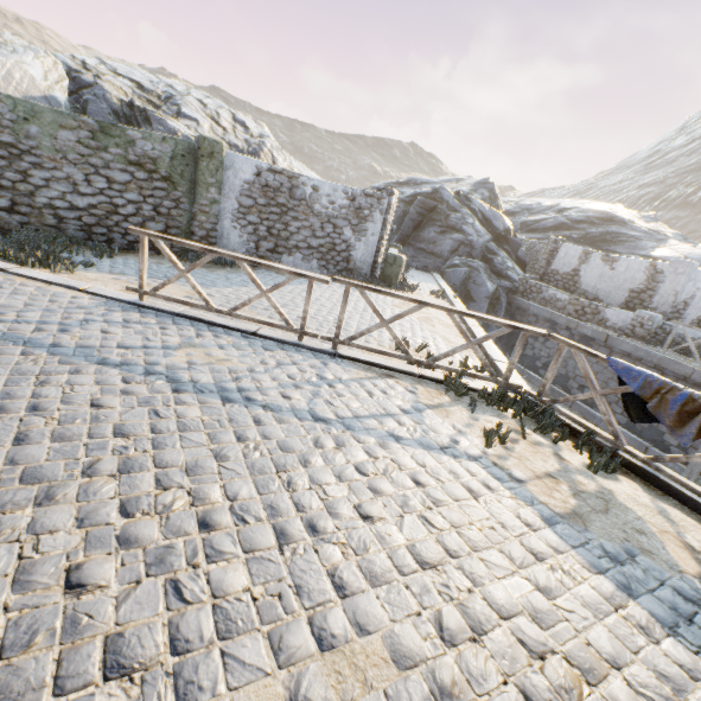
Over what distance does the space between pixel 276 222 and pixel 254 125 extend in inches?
507

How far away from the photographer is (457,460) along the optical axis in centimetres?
426

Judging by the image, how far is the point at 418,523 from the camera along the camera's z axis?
320 centimetres

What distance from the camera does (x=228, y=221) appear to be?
36.4ft

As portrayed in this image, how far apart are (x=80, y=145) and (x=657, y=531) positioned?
12.6 m

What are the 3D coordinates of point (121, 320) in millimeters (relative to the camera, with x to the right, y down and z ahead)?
(-3521, -454, 5747)

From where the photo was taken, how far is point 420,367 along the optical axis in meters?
6.64

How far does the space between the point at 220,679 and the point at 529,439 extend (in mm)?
4531

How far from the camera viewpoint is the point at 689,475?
39.0 feet

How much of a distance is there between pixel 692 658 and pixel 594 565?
29.0 inches

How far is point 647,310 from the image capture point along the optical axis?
15.4 m

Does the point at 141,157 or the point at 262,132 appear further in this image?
the point at 262,132

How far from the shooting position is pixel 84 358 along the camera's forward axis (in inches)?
175

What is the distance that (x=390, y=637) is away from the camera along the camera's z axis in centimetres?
226

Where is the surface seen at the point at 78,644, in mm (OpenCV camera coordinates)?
(-1381, 1495, 1851)

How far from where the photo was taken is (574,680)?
2288mm

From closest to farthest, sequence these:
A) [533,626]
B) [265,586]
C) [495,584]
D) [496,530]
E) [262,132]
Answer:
[265,586], [533,626], [495,584], [496,530], [262,132]

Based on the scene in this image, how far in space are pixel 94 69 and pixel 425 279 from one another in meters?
16.7

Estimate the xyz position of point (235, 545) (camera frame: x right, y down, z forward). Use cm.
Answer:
(-81, 136, 260)

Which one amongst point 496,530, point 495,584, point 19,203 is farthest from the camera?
point 19,203

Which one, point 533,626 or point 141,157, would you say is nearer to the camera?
point 533,626

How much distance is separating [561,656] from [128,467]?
133 inches

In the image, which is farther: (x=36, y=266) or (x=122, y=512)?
(x=36, y=266)
